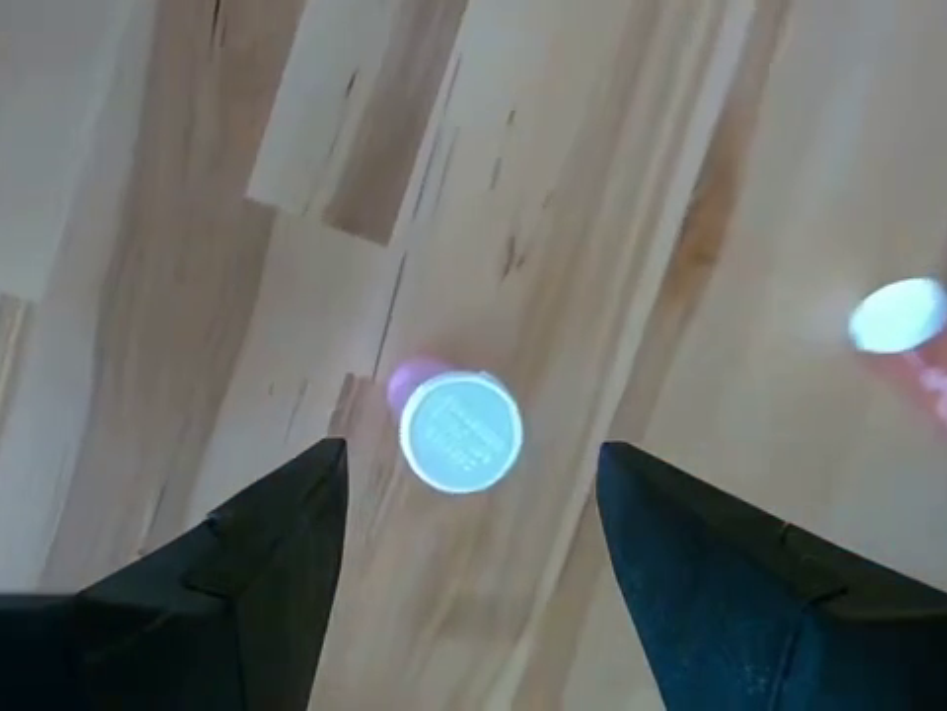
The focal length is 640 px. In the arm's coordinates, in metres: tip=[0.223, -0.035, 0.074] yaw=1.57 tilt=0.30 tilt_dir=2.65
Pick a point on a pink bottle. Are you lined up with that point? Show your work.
Pink bottle: at (458, 429)
Going straight down, the gripper lands at: (454, 438)
Error right in the picture ≈ 0.001 m
Error up in the picture ≈ 0.002 m
Picture right, in the arm's axes = (cos(yaw), sin(yaw)) = (cos(1.57), sin(1.57)) = (0.001, 1.000)
Picture up, in the arm's axes = (-sin(yaw), cos(yaw)) = (-1.000, 0.001)
Move = error right × picture right + error up × picture up = 0.001 × (0.001, 1.000) + 0.002 × (-1.000, 0.001) = (-0.002, 0.001) m
Target = tip + move = (0.223, -0.035) + (-0.002, 0.001) = (0.221, -0.034) m
Length of the move = √((-0.002)² + 0.001²) = 0.002 m
Lined up (within 0.02 m)? 0.002 < 0.02, so yes
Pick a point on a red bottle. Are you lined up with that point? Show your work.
Red bottle: at (940, 356)
Going straight down, the gripper lands at: (454, 438)
Error right in the picture ≈ 0.195 m
Error up in the picture ≈ 0.010 m
Picture right, in the arm's axes = (cos(yaw), sin(yaw)) = (cos(1.57), sin(1.57)) = (0.001, 1.000)
Picture up, in the arm's axes = (-sin(yaw), cos(yaw)) = (-1.000, 0.001)
Move = error right × picture right + error up × picture up = 0.195 × (0.001, 1.000) + 0.010 × (-1.000, 0.001) = (-0.010, 0.195) m
Target = tip + move = (0.223, -0.035) + (-0.010, 0.195) = (0.213, 0.160) m
Length of the move = √((-0.010)² + 0.195²) = 0.195 m
Lined up (within 0.02 m)? 0.195 ≥ 0.02, so no
